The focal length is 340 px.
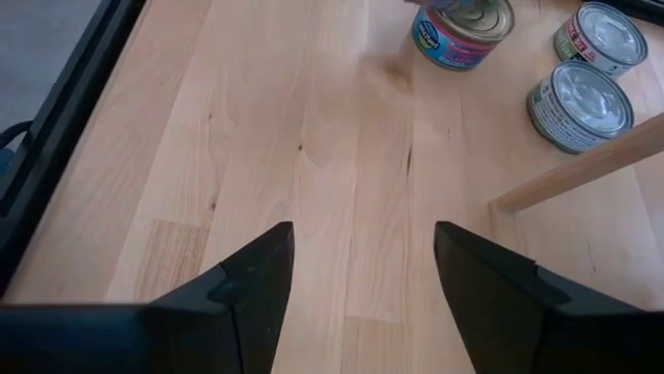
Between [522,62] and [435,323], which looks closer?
[435,323]

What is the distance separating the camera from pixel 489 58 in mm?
347

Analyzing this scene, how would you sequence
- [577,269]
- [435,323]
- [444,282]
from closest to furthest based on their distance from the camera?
[444,282] → [435,323] → [577,269]

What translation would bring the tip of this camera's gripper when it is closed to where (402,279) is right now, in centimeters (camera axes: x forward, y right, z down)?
(12.4, 3.9, 4.5)

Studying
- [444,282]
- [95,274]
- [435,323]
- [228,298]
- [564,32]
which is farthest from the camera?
[564,32]

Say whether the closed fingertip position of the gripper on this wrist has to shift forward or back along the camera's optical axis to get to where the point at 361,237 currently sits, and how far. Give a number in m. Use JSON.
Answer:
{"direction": "forward", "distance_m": 0.130}

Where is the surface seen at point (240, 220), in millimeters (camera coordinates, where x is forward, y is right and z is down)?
(224, -60, 22)

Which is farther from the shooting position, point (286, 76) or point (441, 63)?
point (441, 63)

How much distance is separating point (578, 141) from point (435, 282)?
0.637 feet

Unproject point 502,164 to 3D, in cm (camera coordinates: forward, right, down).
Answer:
(29.5, 15.1, -2.0)

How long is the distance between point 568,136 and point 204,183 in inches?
12.27

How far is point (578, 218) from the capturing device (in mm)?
290

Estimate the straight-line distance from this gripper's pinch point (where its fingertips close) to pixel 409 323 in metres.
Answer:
0.14

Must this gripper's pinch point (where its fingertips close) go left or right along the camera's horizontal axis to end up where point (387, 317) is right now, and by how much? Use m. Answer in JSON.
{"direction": "right", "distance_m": 0.027}

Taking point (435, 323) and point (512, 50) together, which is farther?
point (512, 50)

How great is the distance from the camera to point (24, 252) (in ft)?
0.63

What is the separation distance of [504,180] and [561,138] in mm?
76

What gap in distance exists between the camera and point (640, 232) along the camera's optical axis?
0.30 metres

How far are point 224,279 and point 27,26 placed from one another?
315mm

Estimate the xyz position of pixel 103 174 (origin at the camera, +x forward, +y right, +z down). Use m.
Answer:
(0.216, -0.147, -0.009)

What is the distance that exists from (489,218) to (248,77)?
0.22 m

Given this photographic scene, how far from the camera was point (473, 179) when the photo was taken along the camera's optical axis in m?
0.28

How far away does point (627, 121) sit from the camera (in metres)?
0.30

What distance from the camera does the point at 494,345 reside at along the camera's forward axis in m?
0.07

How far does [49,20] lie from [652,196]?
0.55m

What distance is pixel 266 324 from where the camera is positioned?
77 mm

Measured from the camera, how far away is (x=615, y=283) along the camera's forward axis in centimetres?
27.3
